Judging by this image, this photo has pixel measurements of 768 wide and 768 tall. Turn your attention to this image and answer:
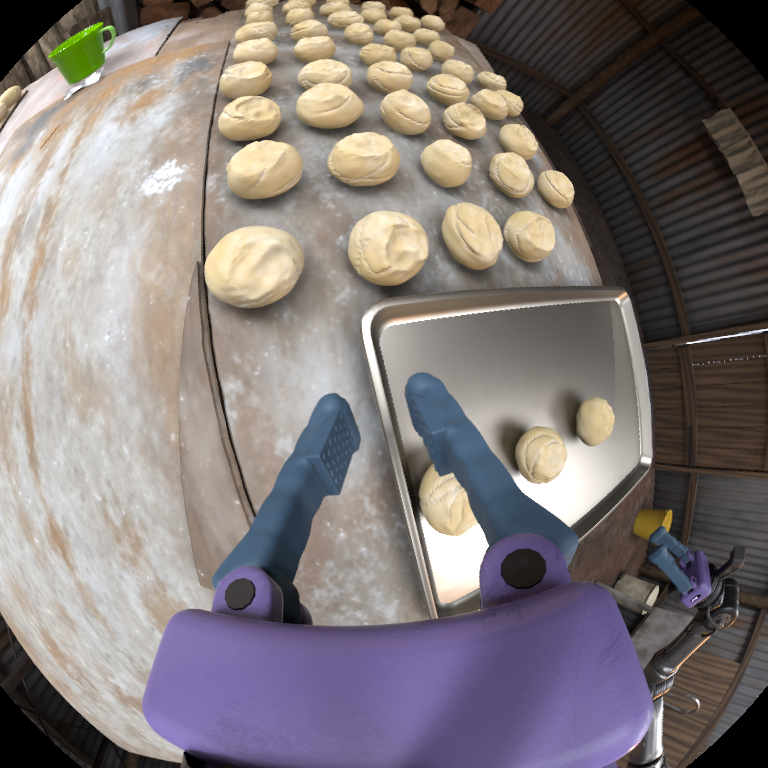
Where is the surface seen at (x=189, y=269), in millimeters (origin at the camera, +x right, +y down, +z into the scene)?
(-136, -80, 163)

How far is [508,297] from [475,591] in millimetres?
261

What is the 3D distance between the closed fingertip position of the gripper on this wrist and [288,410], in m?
0.075

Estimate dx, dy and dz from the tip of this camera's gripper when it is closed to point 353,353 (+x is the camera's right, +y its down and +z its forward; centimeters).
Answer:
(-1.9, -3.3, 6.0)

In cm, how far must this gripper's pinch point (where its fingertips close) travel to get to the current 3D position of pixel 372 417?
6.2

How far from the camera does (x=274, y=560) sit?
0.068 meters

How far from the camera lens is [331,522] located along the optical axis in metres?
0.183

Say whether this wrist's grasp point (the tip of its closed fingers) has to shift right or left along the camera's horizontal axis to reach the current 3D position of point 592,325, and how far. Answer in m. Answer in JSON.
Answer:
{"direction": "right", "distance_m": 0.245}

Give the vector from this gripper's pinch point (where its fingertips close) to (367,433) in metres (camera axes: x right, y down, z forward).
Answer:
(-0.010, 0.020, 0.059)

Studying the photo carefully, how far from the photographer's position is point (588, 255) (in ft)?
0.971

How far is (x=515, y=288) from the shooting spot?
0.726 feet

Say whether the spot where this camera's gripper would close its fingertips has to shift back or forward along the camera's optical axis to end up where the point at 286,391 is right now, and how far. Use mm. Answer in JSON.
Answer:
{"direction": "forward", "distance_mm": 45}

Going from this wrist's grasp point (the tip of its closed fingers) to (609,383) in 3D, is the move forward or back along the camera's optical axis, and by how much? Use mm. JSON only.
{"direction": "forward", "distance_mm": 149}

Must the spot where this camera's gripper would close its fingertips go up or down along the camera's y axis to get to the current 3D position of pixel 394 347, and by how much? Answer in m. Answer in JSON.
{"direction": "up", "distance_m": 0.038}

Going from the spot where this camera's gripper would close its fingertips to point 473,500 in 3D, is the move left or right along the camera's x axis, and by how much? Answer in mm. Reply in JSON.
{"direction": "right", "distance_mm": 26}

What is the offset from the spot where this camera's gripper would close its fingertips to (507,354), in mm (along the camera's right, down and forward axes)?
(106, -38, 98)

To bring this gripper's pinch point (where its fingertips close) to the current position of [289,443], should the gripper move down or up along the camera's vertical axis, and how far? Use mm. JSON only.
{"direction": "down", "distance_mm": 25}

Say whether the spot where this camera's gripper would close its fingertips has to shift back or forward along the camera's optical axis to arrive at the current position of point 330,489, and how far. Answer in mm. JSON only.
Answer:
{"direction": "back", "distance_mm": 29}

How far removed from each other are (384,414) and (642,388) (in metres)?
0.386

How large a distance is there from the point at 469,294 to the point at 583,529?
0.280 meters
